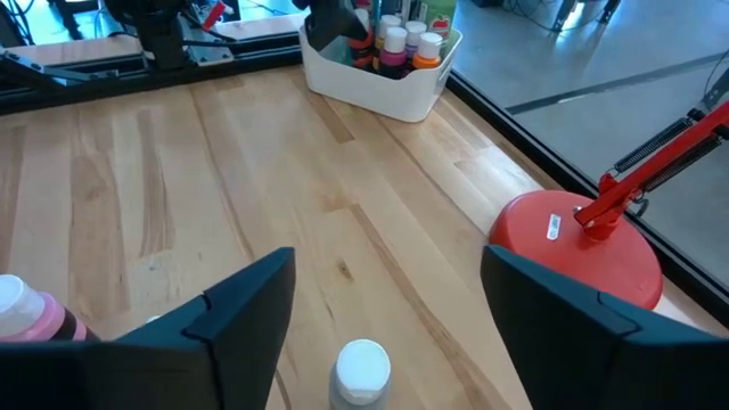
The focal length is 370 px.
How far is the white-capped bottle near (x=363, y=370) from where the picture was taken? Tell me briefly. Looking through the camera, the white-capped bottle near (x=363, y=370) is about 17.9 cm away.
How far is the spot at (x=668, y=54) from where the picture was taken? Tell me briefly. Looking through the camera, the spot at (x=668, y=54) is about 270.4 cm away.
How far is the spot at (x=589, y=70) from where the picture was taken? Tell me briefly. Looking through the camera, the spot at (x=589, y=70) is about 248.2 cm away.
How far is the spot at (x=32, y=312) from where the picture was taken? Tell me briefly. Looking through the camera, the spot at (x=32, y=312) is about 20.2 cm away.
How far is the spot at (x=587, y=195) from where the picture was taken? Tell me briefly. Looking through the camera, the spot at (x=587, y=195) is about 40.5 cm away.
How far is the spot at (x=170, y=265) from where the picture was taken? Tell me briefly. Looking through the camera, the spot at (x=170, y=265) is about 32.2 cm away.
